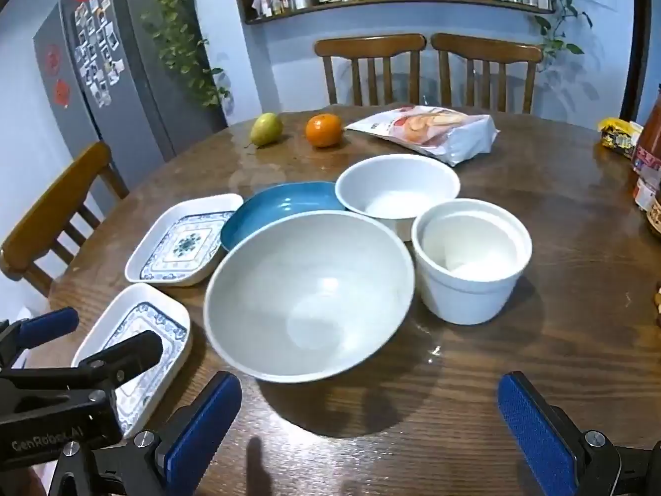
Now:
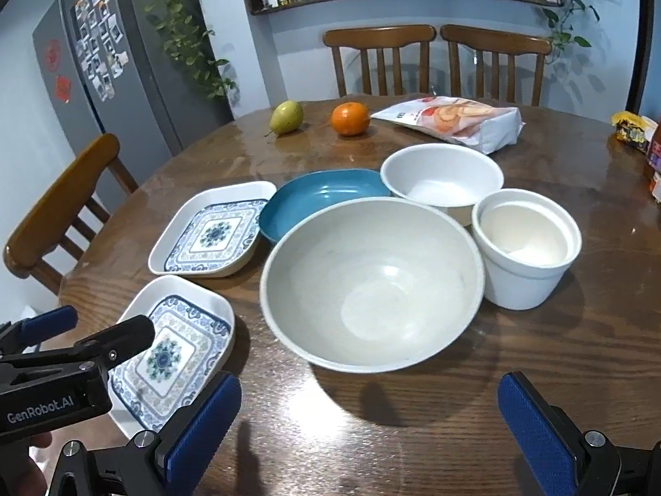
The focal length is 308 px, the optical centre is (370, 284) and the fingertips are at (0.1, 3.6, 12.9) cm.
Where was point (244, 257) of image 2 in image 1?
[207, 267]
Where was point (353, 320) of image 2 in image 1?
[297, 330]
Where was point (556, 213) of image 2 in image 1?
[510, 223]
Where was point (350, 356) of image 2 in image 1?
[287, 366]
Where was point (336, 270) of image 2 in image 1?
[285, 282]
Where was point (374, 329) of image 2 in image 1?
[315, 340]
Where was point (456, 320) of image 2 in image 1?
[384, 332]
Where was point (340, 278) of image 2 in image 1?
[288, 290]
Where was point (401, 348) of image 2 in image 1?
[333, 359]
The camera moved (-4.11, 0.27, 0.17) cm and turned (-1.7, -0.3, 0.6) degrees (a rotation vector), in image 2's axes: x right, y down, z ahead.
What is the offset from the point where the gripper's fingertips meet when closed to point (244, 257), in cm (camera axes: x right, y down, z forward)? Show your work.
Match in image 1: (207, 267)
Lens distortion: too large to triangulate
Depth: about 26.9 cm
Right of the camera: about -11.7 cm
Down from the camera: about -2.6 cm
Offset = (right, down, depth) - fingertips = (-11.7, -2.6, 26.9) - (0.1, 3.6, 12.9) = (-11.8, -6.2, 14.0) cm
Would the fingertips close on that exact spot? no
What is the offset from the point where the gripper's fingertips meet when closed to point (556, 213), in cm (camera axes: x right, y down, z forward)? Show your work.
Match in image 1: (510, 223)
Lens distortion: too large to triangulate
Depth: about 20.1 cm
Right of the camera: about 14.4 cm
Down from the camera: about -5.5 cm
Offset = (right, down, depth) - fingertips = (14.4, -5.5, 20.1) - (0.1, 3.6, 12.9) = (14.3, -9.1, 7.2) cm
Would the fingertips close on that exact spot? no
